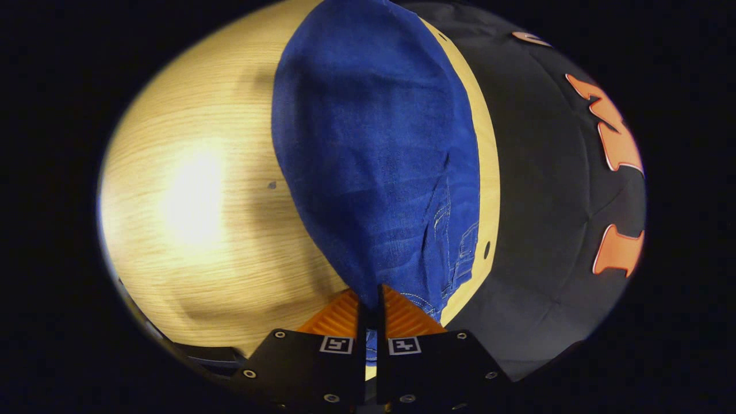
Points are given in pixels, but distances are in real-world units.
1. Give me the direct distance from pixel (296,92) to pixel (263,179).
~6.2 cm
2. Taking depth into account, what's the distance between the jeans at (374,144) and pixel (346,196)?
~4.6 cm
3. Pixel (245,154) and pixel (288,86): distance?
~5.3 cm
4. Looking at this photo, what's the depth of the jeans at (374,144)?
~11.9 cm
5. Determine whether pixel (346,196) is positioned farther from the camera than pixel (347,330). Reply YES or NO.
YES
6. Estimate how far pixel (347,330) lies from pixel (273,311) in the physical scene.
~5.0 cm
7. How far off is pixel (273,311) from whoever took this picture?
~8.7 cm
